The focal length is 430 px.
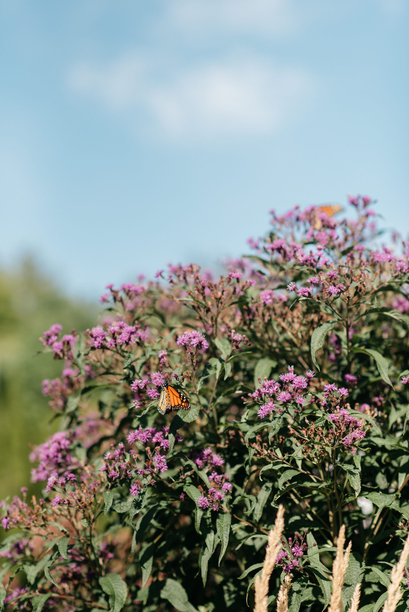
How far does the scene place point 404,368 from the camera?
3.95 meters

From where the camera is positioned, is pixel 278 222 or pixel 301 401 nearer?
pixel 301 401

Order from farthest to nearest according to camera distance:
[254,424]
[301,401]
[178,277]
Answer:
[178,277]
[254,424]
[301,401]

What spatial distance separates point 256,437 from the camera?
2912mm

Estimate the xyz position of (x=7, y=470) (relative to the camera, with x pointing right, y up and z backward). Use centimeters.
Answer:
(-603, -506, -1308)

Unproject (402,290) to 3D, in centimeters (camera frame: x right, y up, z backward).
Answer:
(177, 14, -381)

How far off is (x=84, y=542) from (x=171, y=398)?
59.9 inches

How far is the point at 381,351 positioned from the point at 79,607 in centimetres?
325

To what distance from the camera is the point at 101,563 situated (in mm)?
3715

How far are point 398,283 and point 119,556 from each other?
13.6 ft

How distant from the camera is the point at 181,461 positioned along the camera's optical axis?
9.89 ft

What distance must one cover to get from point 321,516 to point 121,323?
2.17m

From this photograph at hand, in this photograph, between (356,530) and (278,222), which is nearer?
(356,530)

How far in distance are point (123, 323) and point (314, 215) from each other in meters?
2.31

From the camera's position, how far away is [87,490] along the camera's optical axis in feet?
10.2

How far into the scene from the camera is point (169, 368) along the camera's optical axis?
3338 mm

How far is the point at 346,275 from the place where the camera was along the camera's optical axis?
10.8ft

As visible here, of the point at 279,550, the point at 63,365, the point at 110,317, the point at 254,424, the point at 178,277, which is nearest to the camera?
the point at 279,550

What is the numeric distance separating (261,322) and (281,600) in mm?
2010

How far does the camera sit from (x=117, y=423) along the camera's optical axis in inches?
184

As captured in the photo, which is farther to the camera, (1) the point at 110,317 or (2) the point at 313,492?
(1) the point at 110,317

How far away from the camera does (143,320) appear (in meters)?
3.83

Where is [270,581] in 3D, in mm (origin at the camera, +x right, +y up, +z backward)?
(499, -2090, -3234)
